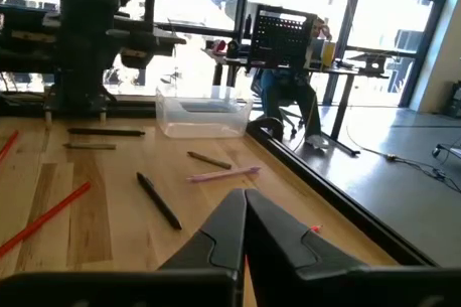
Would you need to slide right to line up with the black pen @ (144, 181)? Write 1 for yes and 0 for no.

0

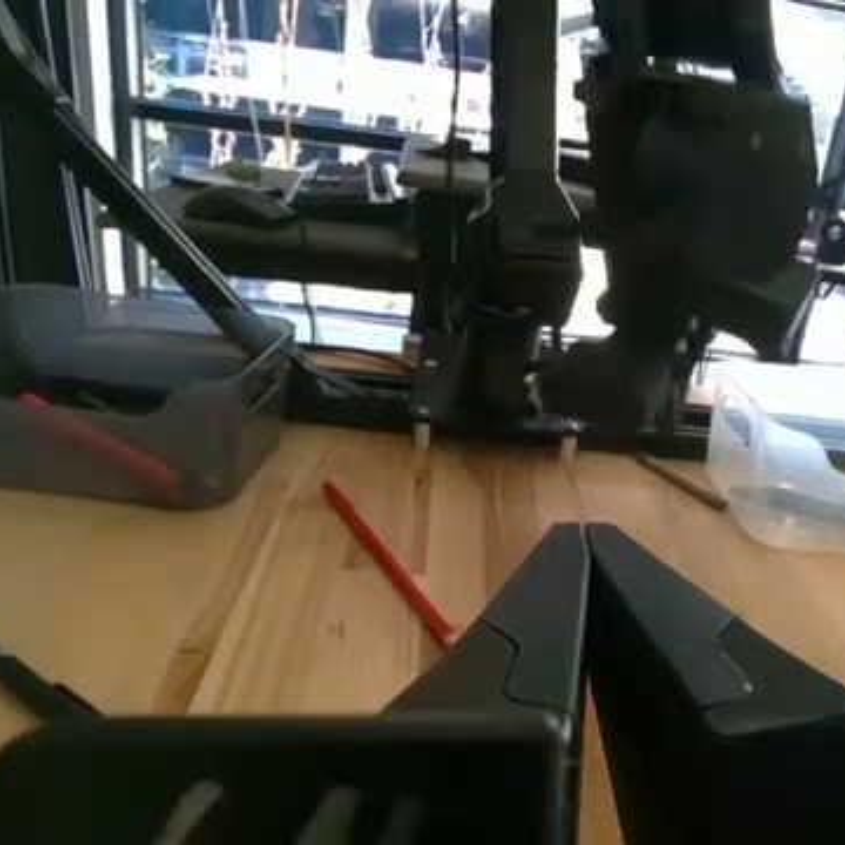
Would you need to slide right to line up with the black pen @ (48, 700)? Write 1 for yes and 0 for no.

0

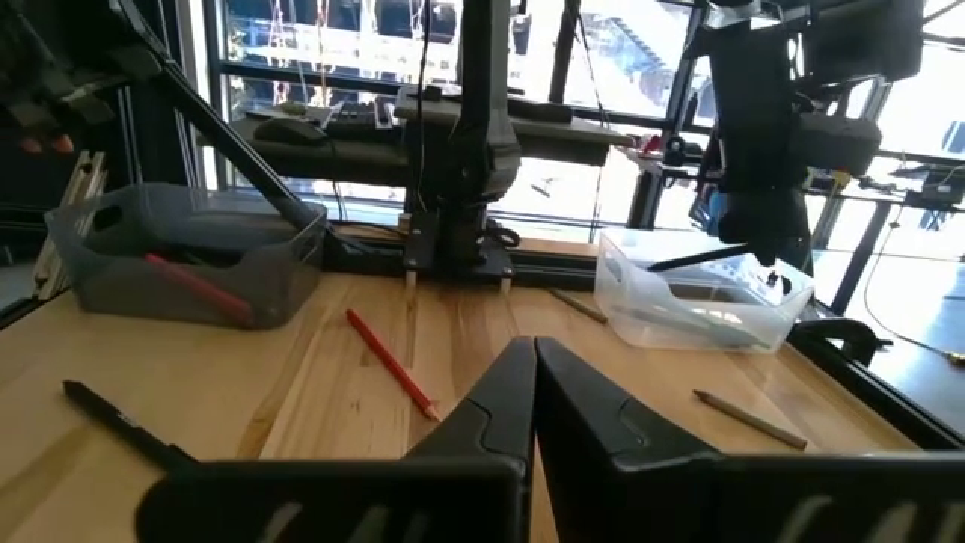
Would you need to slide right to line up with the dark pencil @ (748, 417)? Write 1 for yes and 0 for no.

1

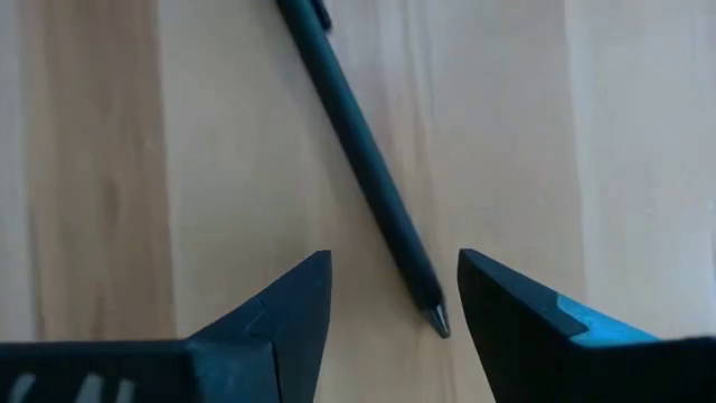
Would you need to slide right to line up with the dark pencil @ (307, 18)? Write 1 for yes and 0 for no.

0

